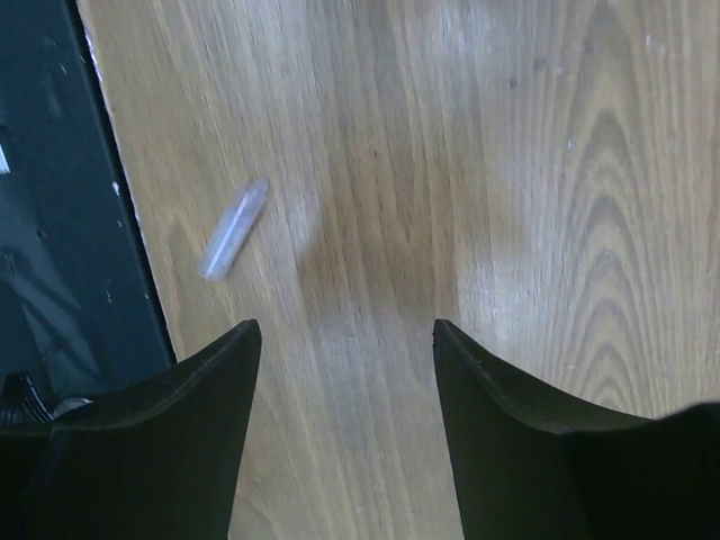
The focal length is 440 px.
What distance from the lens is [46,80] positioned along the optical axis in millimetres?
172

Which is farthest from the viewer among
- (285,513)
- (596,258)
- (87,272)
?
(285,513)

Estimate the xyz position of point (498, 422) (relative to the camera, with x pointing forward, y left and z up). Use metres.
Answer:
(0.077, -0.024, -0.026)

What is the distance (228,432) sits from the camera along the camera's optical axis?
0.115 metres

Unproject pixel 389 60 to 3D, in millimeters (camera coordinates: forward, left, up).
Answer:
(158, -10, 76)

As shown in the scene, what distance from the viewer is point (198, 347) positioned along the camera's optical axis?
200 mm

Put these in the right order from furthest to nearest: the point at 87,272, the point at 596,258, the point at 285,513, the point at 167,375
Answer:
the point at 285,513 → the point at 87,272 → the point at 596,258 → the point at 167,375

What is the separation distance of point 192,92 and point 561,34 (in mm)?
135

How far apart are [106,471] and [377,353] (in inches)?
5.40

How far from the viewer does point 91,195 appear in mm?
185

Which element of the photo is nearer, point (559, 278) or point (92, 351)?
point (559, 278)

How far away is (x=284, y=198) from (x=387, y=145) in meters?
0.046

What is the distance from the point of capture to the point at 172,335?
20.0 cm

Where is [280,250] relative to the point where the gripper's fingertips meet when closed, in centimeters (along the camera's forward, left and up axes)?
(3.4, 2.8, 2.9)

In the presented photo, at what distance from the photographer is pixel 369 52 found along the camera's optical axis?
0.157m

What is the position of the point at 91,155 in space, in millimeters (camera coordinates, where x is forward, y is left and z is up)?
(180, 112, 48)

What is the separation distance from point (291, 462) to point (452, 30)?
198 mm

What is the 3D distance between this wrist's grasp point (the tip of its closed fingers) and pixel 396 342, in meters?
0.046

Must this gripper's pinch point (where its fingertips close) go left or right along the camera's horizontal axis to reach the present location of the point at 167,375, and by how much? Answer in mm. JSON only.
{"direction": "left", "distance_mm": 38}

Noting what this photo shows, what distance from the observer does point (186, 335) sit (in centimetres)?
19.9

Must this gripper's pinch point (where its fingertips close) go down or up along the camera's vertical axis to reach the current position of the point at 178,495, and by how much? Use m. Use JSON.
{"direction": "down", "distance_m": 0.023}

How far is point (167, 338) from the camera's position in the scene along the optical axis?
0.202 metres

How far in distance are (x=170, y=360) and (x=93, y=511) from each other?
15.2cm

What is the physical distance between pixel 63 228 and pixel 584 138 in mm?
215

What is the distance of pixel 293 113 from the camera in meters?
0.166

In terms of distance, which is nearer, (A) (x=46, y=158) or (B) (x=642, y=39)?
(B) (x=642, y=39)
